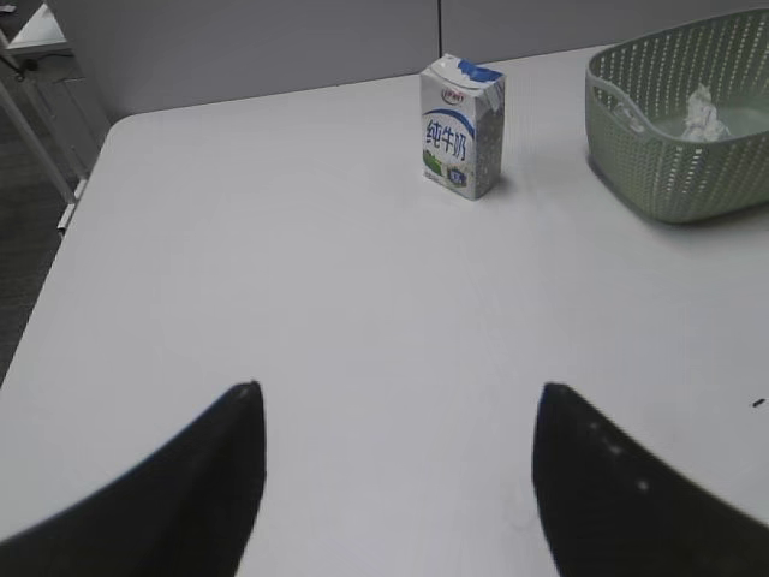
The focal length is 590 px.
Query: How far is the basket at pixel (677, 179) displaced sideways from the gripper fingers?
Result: 0.198 meters to the right or so.
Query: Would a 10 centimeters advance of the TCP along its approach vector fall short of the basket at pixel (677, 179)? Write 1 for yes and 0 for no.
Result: 1
